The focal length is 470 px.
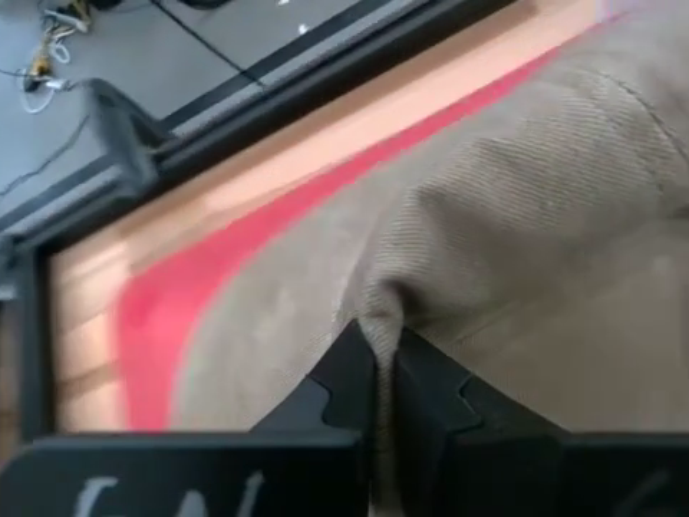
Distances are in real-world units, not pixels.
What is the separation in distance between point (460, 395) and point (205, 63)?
1.749 m

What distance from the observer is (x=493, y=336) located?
0.122m

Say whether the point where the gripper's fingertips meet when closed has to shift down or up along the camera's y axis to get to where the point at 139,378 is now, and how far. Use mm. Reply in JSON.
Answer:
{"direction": "down", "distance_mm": 36}

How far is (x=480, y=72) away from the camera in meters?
0.258

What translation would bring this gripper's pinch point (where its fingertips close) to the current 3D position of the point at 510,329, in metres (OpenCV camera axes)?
(0.035, -0.002, 0.012)

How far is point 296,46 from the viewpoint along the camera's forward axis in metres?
1.481

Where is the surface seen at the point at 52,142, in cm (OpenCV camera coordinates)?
(-112.9, -44.7, 176.2)

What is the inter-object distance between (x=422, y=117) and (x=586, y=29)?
0.094 metres

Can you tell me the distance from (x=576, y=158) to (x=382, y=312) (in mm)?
51

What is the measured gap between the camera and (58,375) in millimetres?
291

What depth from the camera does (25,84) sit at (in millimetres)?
1946

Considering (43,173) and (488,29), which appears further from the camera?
(43,173)

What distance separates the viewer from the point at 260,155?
29.2 cm

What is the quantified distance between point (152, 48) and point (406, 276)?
6.392 ft

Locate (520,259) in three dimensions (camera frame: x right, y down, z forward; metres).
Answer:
(0.040, 0.000, 0.107)

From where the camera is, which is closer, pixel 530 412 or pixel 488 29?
pixel 530 412

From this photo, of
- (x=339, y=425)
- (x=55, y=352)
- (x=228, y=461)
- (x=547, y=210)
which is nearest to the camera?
(x=228, y=461)

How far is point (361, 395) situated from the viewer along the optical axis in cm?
6.9

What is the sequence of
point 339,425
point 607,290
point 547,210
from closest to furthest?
point 339,425 < point 547,210 < point 607,290

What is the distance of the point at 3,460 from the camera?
0.276 m

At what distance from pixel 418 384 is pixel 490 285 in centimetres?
4.4

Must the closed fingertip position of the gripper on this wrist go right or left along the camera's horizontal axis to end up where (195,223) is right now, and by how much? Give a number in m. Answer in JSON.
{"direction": "left", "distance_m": 0.102}

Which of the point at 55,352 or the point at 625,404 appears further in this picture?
the point at 55,352

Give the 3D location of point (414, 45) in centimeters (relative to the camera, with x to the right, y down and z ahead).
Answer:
(4.0, -12.3, 27.0)

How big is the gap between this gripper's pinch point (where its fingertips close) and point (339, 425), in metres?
0.050

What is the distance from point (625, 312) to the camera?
11.9 cm
